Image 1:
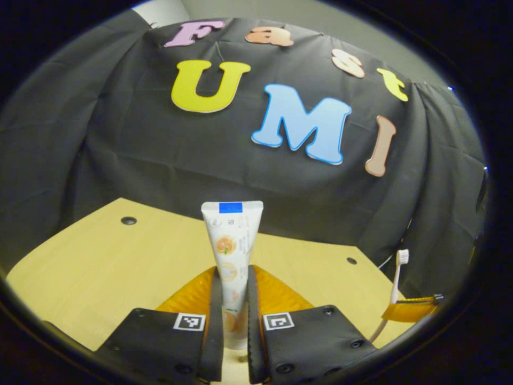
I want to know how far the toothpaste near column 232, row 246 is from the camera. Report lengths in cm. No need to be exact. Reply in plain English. Measured from the camera, the toothpaste near column 232, row 246 is 11 centimeters away.
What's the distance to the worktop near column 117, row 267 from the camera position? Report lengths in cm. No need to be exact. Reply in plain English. Relative to the camera, the worktop near column 117, row 267 sits at a depth of 26 centimeters.
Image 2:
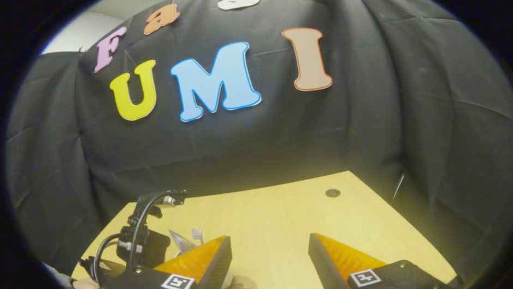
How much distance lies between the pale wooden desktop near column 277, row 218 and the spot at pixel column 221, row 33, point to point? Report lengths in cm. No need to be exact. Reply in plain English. A straight line from the pale wooden desktop near column 277, row 218 to the spot at pixel column 221, row 33 would be 83 centimeters long.
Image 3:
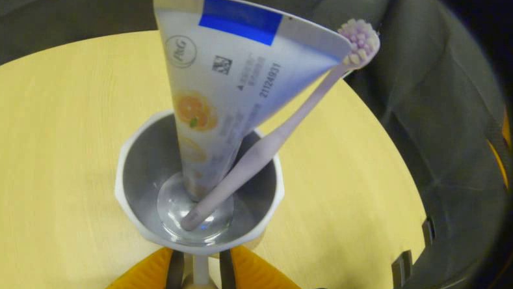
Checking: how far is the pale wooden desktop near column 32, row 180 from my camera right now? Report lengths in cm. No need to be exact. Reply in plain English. The camera's distance to the pale wooden desktop near column 32, row 180 comes out to 14 centimeters.
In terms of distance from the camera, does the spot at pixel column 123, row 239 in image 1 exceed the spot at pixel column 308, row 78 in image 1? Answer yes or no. No.
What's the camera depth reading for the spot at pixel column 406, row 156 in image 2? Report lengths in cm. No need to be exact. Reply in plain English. The camera sees the spot at pixel column 406, row 156 in image 2 at a depth of 49 centimeters.
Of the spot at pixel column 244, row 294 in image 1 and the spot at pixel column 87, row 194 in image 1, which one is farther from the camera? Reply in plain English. Given the spot at pixel column 87, row 194 in image 1 and the spot at pixel column 244, row 294 in image 1, the farther one from the lens is the spot at pixel column 87, row 194 in image 1.
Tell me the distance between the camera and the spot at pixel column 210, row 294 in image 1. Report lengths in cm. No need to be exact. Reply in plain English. Looking through the camera, the spot at pixel column 210, row 294 in image 1 is about 9 centimeters away.
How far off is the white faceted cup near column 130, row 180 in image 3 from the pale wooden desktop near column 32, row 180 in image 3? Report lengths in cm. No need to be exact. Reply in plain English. The white faceted cup near column 130, row 180 in image 3 lies at a distance from the pale wooden desktop near column 32, row 180 in image 3 of about 22 centimeters.
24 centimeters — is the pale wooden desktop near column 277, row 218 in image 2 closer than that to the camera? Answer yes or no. No.
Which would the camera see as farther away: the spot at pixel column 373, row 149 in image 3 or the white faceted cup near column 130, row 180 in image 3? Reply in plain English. Of the spot at pixel column 373, row 149 in image 3 and the white faceted cup near column 130, row 180 in image 3, the more distant from the viewpoint is the spot at pixel column 373, row 149 in image 3.
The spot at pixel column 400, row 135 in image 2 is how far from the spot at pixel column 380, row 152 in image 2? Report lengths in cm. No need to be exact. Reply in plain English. The actual distance between the spot at pixel column 380, row 152 in image 2 and the spot at pixel column 400, row 135 in image 2 is close to 12 centimeters.
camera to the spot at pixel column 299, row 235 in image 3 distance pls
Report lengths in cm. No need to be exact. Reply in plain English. The spot at pixel column 299, row 235 in image 3 appears at a camera distance of 24 centimeters.
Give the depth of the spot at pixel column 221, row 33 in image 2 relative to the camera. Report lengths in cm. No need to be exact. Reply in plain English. In camera coordinates, the spot at pixel column 221, row 33 in image 2 has a depth of 59 centimeters.
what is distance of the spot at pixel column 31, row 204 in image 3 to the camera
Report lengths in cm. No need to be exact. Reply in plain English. Looking through the camera, the spot at pixel column 31, row 204 in image 3 is about 13 centimeters away.
